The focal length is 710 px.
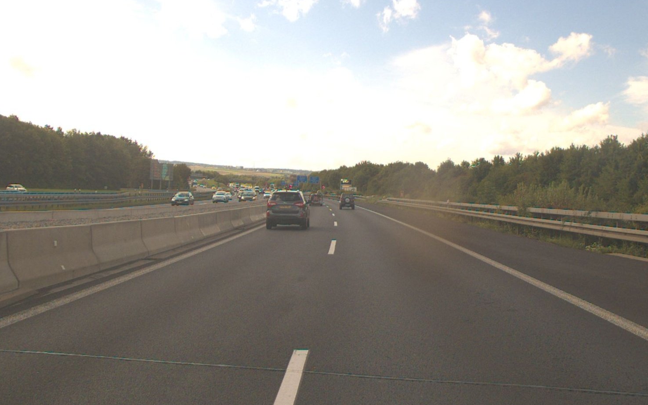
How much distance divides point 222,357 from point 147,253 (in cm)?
1148

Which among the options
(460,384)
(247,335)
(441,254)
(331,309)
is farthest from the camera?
(441,254)

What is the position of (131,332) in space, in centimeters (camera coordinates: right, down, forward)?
(-216, 139, 805)

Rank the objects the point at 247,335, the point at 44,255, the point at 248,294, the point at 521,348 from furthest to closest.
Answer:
1. the point at 44,255
2. the point at 248,294
3. the point at 247,335
4. the point at 521,348

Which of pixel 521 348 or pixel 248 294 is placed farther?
pixel 248 294

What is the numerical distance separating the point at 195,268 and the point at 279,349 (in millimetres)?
8324

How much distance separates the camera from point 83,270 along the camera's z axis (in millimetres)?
13525

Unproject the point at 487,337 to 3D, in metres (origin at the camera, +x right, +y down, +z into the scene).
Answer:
(1.81, 1.43, 7.81)

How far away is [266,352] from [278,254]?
11386 mm

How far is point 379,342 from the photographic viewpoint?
753cm

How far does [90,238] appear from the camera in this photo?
14.4 meters

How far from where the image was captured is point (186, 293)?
11196 millimetres

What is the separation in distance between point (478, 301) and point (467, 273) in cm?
404

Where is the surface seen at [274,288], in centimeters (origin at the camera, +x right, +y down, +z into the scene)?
(-81, 136, 1183)

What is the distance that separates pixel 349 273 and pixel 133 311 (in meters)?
5.67

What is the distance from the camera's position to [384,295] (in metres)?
11.0

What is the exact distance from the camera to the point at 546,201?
28391 mm

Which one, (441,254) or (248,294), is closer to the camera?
(248,294)

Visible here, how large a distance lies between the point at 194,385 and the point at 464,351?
270 centimetres

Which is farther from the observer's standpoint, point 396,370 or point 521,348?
point 521,348

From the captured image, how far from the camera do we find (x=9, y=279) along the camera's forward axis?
423 inches

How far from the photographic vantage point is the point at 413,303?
1020 cm

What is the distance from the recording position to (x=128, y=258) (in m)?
16.2
